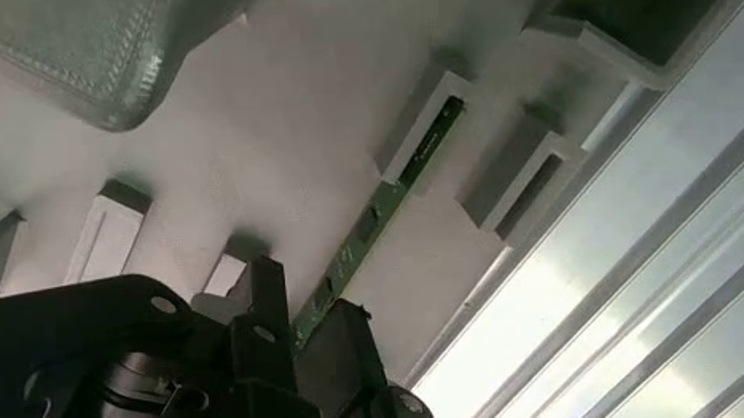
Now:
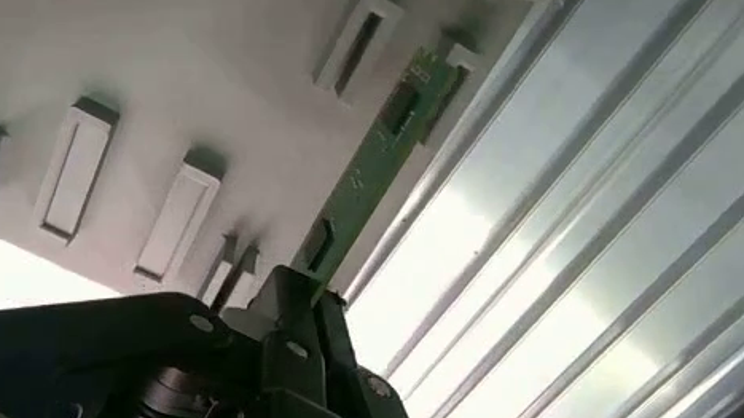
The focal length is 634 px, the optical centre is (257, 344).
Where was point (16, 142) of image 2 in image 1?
[35, 230]
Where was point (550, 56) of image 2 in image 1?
[645, 131]
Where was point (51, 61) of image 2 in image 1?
[75, 142]
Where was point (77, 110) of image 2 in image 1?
[104, 199]
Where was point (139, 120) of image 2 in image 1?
[174, 205]
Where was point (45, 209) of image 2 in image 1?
hidden
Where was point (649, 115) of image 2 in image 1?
out of view
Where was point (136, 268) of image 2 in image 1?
hidden
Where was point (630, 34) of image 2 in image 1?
[740, 106]
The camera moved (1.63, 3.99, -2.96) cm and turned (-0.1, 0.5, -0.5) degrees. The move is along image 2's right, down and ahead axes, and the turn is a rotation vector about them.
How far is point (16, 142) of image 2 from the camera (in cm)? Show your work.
Same point in image 1: (35, 230)
Lens distortion: small
Without the rotation = (35, 230) rotated by (0.1, -0.5, 0.5) degrees = (30, 227)
Disparity in y = 227 - 142 = 85 px
Pixels from centre = 227 - 344 = -117 px
Depth = (focal length × move down - pixels from centre × move ahead) / disparity = (634 × 3.99 - (-117) × (-2.96)) / 85 = (2529.66 - 346.32) / 85 = 2183.34 / 85 = 25.7 cm
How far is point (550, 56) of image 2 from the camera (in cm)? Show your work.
Same point in image 1: (645, 131)
Lens distortion: small
Without the rotation = (645, 131) rotated by (0.1, -0.5, 0.5) degrees = (639, 134)
Disparity in x = 639 - 550 = 89 px
Pixels from centre = 639 - 257 = 382 px
Depth = (focal length × move right - pixels from centre × move ahead) / disparity = (634 × 1.63 - 382 × (-2.96)) / 89 = (1033.42 - (-1130.72)) / 89 = 2164.14 / 89 = 24.3 cm
